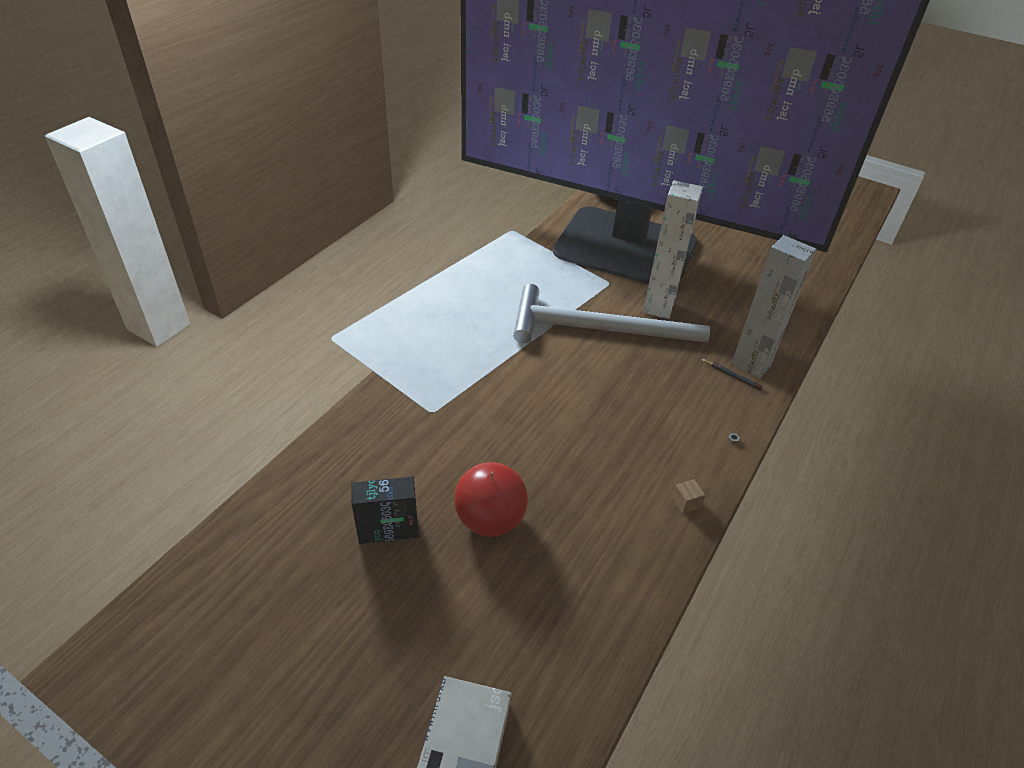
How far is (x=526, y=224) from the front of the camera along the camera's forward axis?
268.7 centimetres

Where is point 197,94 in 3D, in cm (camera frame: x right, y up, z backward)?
(-78.2, 72.0, -186.3)

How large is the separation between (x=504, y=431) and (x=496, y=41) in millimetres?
601

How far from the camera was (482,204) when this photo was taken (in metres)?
2.769

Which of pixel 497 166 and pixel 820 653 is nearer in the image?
pixel 497 166

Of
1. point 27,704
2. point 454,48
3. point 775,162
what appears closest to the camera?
point 27,704

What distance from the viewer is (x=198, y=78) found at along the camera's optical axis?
72.72 inches

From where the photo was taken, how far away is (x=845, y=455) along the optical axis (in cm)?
197.6

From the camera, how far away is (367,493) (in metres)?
0.807

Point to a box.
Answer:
(773, 305)

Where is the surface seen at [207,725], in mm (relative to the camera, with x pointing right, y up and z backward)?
(-286, -321, -705)

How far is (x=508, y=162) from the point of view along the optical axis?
49.78 inches

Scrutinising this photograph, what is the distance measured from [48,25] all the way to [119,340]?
262.2cm

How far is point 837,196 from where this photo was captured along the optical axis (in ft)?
3.555

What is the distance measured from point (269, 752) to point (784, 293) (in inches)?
30.94

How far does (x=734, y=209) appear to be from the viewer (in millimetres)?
1159

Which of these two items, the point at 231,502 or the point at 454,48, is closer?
the point at 231,502

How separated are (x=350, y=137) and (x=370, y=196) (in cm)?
25.4
